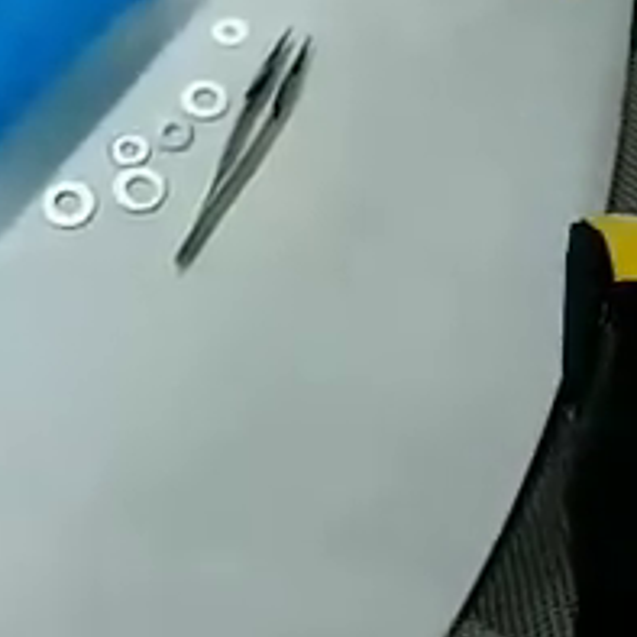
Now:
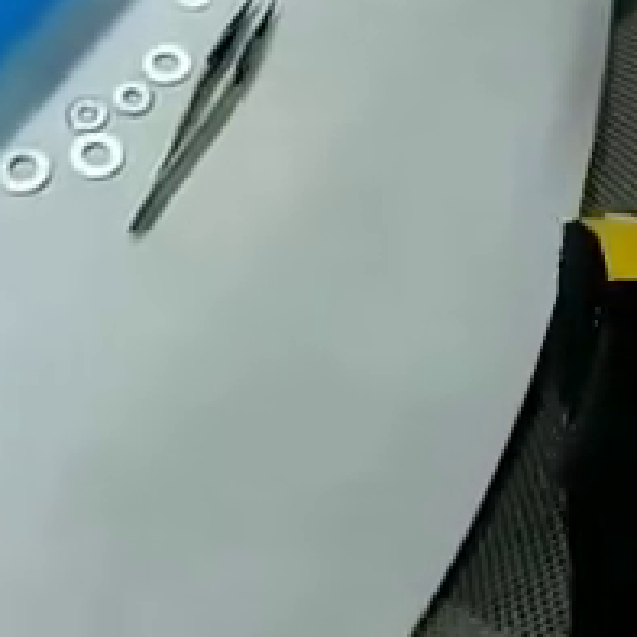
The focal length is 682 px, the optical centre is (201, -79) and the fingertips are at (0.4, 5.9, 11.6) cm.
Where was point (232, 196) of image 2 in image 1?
[271, 229]
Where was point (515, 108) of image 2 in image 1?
[540, 155]
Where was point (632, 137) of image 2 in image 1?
out of view
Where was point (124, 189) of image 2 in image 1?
[167, 222]
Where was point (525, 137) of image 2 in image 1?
[550, 184]
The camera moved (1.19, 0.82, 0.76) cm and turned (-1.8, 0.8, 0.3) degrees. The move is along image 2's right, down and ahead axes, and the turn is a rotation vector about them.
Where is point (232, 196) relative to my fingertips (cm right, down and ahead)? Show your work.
In image 1: (271, 229)
Lens distortion: too large to triangulate
Depth by eye ≈ 22.5 cm
Right of the camera ≈ 1.1 cm
Down from the camera ≈ 9.7 cm
From the fingertips = (right, down, depth) - fingertips = (1.1, 9.7, 22.5) - (0.4, 5.9, 11.6) = (0.7, 3.8, 10.9) cm
Would the fingertips close on that exact spot? no
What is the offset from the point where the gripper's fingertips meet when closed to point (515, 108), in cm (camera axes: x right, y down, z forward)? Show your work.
In image 1: (540, 155)
Lens distortion: too large to triangulate
Depth by eye ≈ 25.2 cm
Right of the camera ≈ 12.9 cm
Down from the camera ≈ 7.7 cm
From the fingertips = (right, down, depth) - fingertips = (12.9, 7.7, 25.2) - (0.4, 5.9, 11.6) = (12.5, 1.8, 13.6) cm
Would the fingertips close on that exact spot? no
